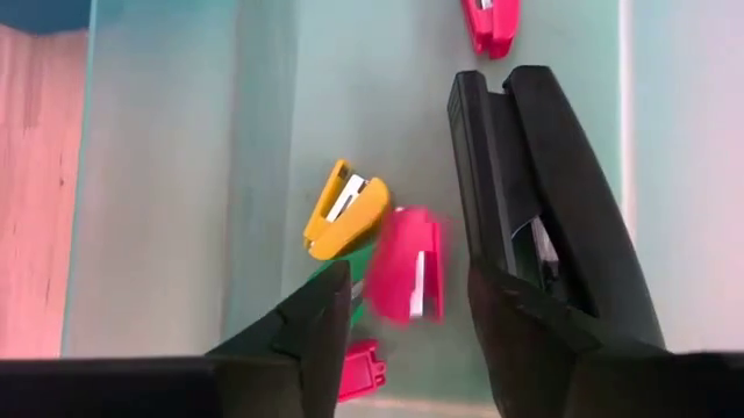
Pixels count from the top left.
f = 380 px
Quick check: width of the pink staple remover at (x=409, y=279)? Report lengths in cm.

Roughly 2.7 centimetres.

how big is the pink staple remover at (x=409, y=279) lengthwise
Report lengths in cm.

Probably 4.0 centimetres.

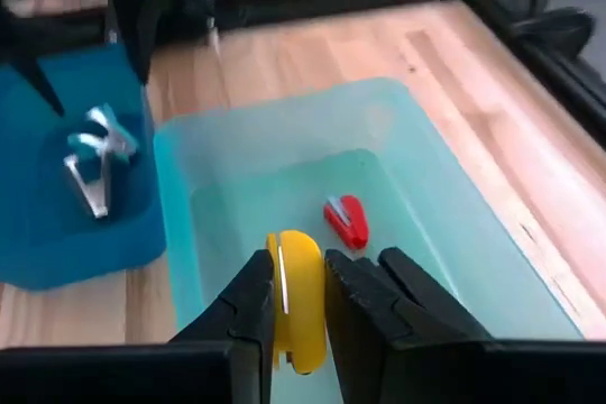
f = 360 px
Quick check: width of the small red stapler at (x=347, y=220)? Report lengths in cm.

Roughly 2.6 centimetres.

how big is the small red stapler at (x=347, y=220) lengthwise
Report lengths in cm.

Probably 4.1 centimetres.

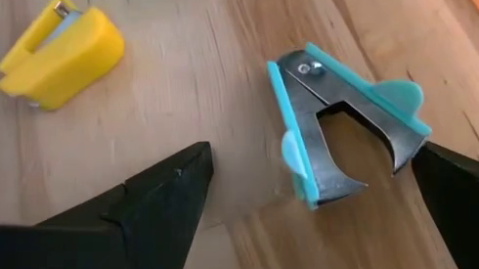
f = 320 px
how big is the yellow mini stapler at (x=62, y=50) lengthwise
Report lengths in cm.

Probably 3.6 centimetres.

